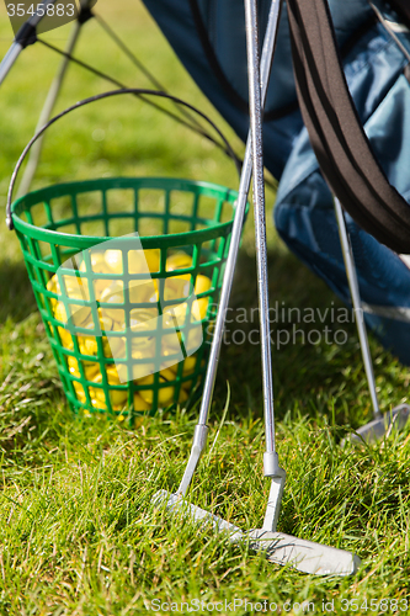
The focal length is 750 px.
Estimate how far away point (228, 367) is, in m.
0.948
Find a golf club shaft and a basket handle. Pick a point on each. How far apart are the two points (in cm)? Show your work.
Golf club shaft: at (357, 303), depth ≈ 83.3 cm
Basket handle: at (100, 97), depth ≈ 78.4 cm
Offset across the image ≈ 35.1 cm
Depth offset = 83.3 − 78.4 = 4.9 cm
Straight-line distance = √(offset across the image² + depth offset²) = √(35.1² + 4.9²) = 35.4 cm
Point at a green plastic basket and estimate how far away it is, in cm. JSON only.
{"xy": [113, 298], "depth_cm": 79.9}
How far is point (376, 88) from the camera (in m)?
0.799
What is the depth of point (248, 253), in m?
1.242
